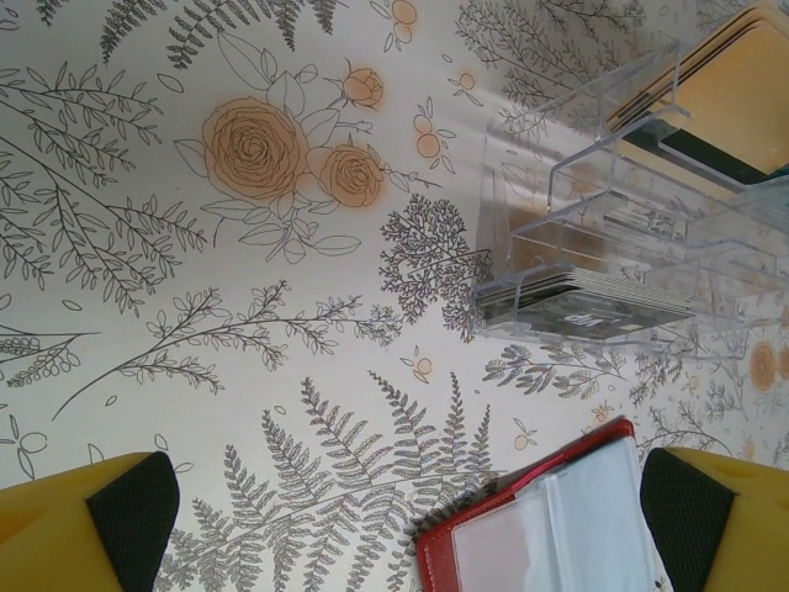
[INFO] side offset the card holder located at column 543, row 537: 7.2 cm right
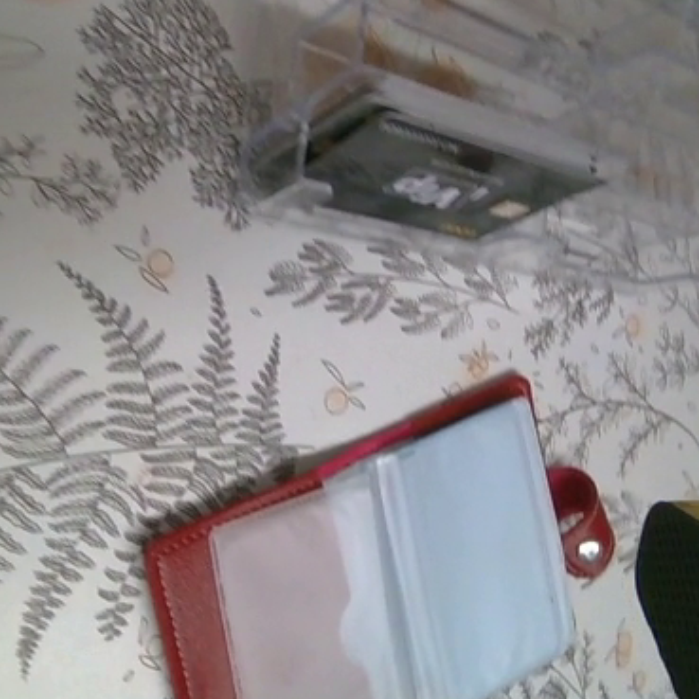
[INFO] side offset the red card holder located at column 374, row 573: 3.2 cm right
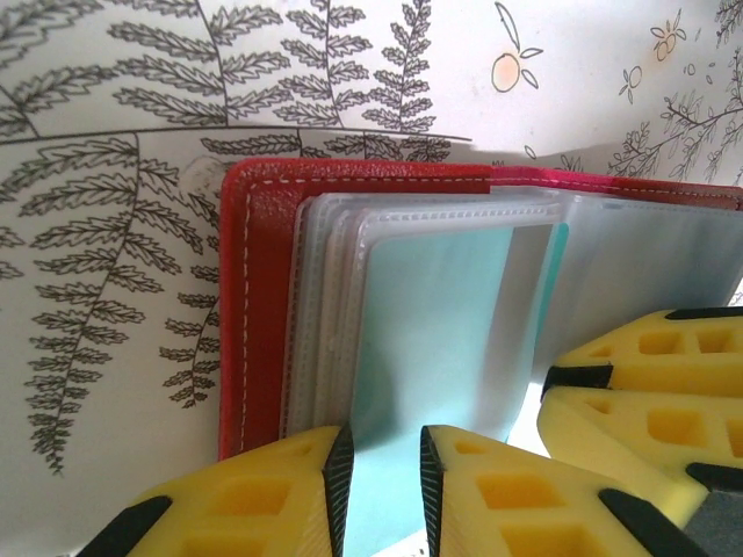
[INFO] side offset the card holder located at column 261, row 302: 2.1 cm left
